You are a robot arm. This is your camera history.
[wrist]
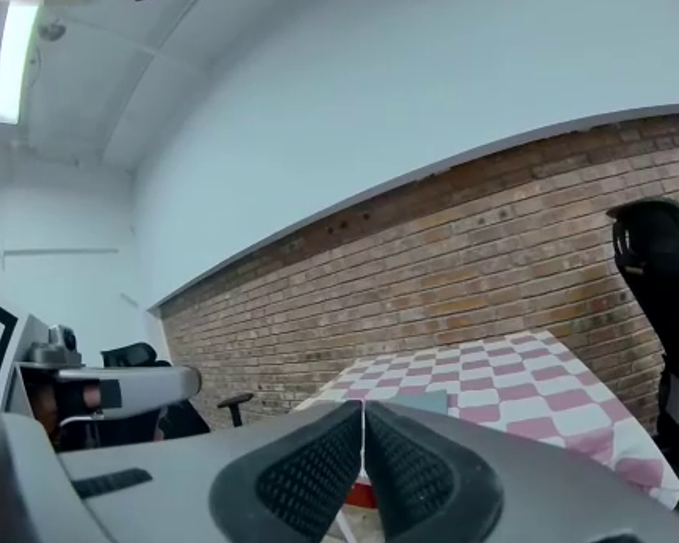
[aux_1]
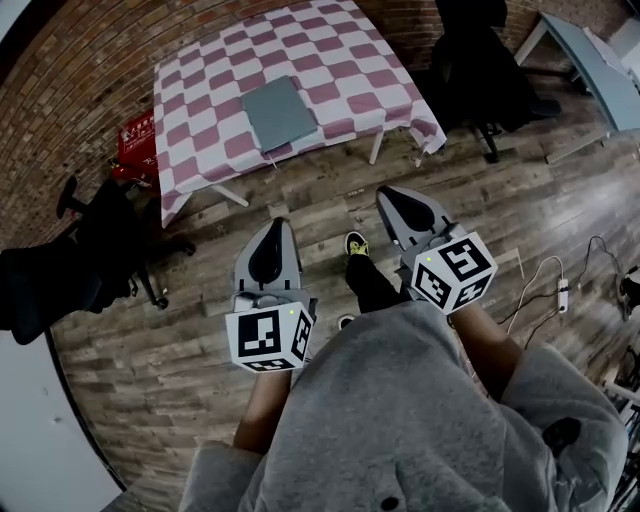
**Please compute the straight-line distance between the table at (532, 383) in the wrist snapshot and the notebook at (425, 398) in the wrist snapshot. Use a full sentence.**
The segment joining the table at (532, 383) in the wrist snapshot and the notebook at (425, 398) in the wrist snapshot has a length of 255mm.

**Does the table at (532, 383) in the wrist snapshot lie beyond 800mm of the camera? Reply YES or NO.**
NO.

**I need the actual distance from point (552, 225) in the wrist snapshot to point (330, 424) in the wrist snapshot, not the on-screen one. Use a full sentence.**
The estimated distance from point (330, 424) in the wrist snapshot to point (552, 225) in the wrist snapshot is 984mm.

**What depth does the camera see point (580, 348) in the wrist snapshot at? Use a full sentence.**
Point (580, 348) in the wrist snapshot lies at roughly 593mm from the camera.

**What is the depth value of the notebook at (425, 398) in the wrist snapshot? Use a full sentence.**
The distance between the lens and the notebook at (425, 398) in the wrist snapshot is 507mm.

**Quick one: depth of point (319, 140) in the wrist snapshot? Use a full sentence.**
The distance from the camera to point (319, 140) in the wrist snapshot comes out to 995mm.

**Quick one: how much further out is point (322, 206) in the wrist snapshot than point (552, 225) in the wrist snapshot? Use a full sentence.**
The front-to-back separation from point (552, 225) in the wrist snapshot back to point (322, 206) in the wrist snapshot is 333mm.

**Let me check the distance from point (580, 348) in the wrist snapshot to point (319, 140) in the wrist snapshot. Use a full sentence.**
The distance from point (580, 348) in the wrist snapshot to point (319, 140) in the wrist snapshot is 1359mm.

